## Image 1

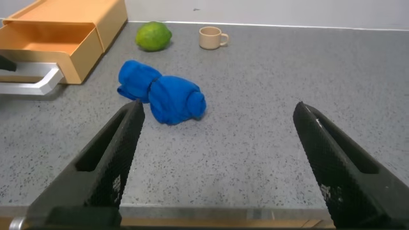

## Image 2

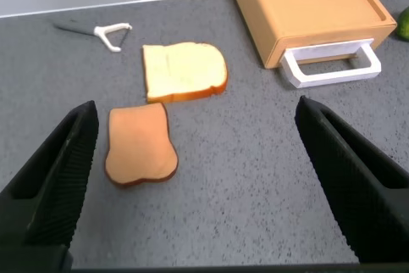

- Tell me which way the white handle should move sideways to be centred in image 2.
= left
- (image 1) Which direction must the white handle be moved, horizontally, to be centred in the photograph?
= right
